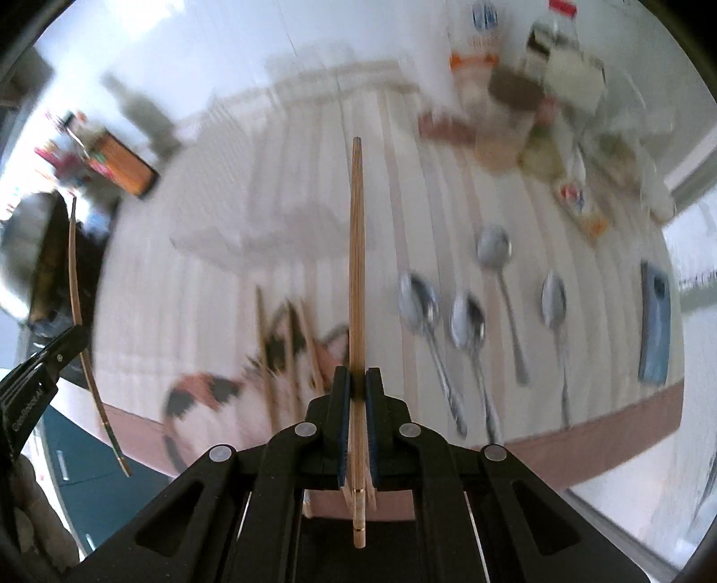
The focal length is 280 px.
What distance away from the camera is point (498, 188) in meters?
0.26

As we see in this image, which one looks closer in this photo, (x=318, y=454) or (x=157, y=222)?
(x=318, y=454)

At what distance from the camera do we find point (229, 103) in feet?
0.92

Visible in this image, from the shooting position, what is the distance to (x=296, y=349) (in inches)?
10.10

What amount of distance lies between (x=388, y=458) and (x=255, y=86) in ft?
1.39

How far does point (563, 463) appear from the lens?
19.9 cm

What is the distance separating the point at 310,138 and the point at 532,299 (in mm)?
320

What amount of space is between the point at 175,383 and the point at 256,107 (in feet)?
1.26

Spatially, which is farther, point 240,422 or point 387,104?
point 387,104

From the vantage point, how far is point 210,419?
255 mm

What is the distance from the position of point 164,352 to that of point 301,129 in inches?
13.32

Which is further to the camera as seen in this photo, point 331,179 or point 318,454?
point 331,179

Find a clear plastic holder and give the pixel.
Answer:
[269,224]

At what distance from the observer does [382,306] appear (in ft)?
0.83

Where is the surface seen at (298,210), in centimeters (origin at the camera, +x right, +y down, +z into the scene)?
(-6.9, -10.9, 28.3)

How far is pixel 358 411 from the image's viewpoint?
118mm

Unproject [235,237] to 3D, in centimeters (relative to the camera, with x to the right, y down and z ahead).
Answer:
(-14.8, -8.4, 29.0)

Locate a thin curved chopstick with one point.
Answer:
(76,305)

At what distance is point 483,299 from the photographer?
0.794 feet
